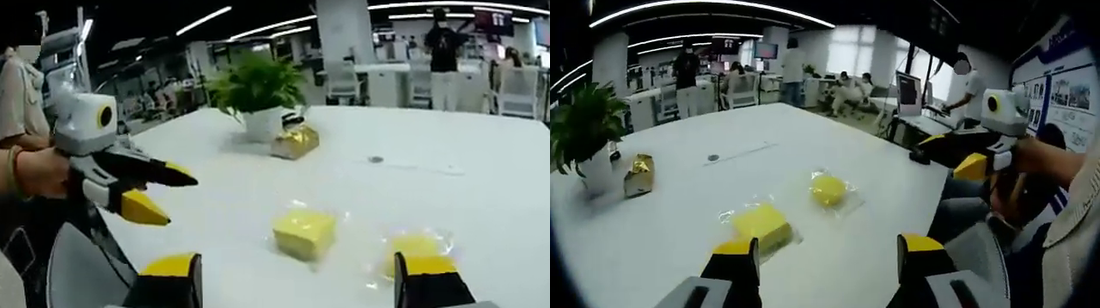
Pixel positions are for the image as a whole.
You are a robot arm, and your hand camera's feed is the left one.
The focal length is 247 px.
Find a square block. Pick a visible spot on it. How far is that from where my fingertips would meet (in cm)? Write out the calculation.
Where the fingertips would meet: at (318, 249), depth ~ 12.8 cm
Square block: at (306, 233), depth ~ 37.5 cm
Forward = object depth - fingertip depth = 37.5 - 12.8 = 24.7 cm
Right of the fingertips ~ 0.2 cm
Down from the fingertips ~ 8.0 cm
Total distance = sqrt(forward**2 + right**2 + down**2) = sqrt(24.7**2 + 0.2**2 + 8.0**2) = 26.0 cm
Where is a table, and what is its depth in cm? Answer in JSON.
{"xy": [481, 187], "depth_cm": 44.2}
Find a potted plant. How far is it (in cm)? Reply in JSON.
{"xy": [259, 87], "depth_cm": 82.9}
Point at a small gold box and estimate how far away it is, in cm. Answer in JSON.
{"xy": [296, 143], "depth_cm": 74.6}
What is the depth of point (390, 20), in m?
4.971
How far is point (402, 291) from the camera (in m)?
0.072
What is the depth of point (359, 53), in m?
5.090
